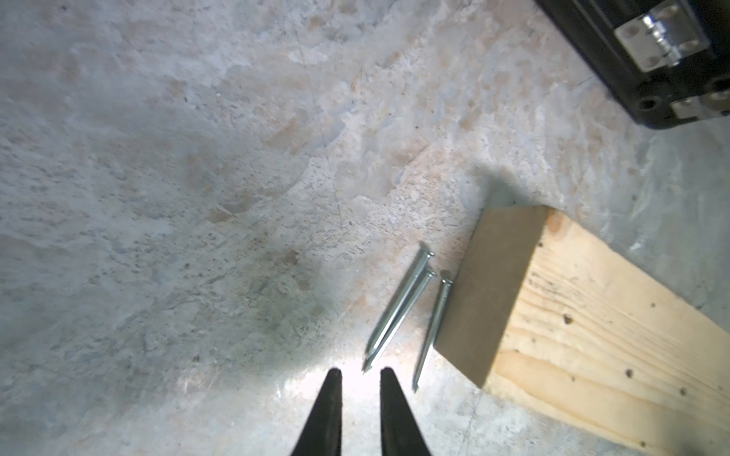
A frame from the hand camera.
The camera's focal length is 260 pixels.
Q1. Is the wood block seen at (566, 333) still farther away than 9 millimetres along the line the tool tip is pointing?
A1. yes

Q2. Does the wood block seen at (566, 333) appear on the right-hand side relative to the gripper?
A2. yes

